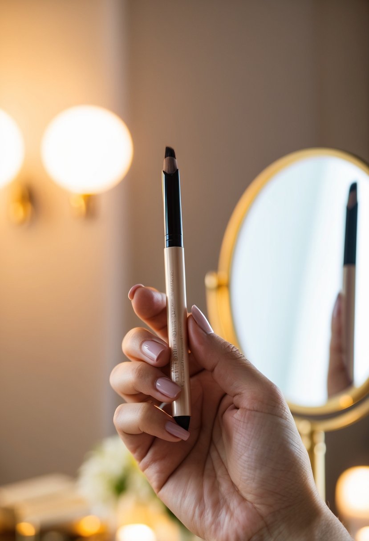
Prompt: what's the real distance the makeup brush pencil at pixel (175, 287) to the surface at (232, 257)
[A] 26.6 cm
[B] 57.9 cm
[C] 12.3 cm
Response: C

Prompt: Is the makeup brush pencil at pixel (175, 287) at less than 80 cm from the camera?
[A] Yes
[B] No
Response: A

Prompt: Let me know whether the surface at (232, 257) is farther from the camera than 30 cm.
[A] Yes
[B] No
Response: A

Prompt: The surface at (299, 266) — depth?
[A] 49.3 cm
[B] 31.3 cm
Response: A

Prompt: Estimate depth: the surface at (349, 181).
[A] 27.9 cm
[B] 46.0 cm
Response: B

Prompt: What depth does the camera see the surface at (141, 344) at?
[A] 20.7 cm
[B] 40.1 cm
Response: B

